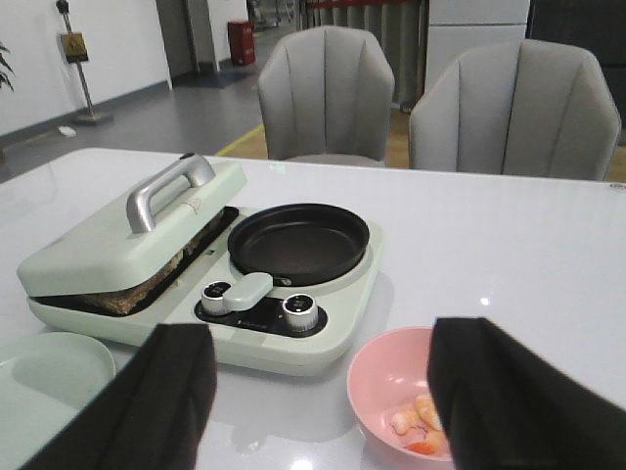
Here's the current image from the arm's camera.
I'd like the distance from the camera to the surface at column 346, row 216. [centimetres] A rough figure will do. The surface at column 346, row 216 is at a depth of 59 centimetres.
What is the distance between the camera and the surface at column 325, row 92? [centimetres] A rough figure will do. The range from the camera to the surface at column 325, row 92 is 180 centimetres.
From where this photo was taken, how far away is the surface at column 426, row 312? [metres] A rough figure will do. The estimated depth of the surface at column 426, row 312 from the camera is 0.54 metres.
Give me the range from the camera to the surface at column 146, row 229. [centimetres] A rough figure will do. The surface at column 146, row 229 sits 47 centimetres from the camera.
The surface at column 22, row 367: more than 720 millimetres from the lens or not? no
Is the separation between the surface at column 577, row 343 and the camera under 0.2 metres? no
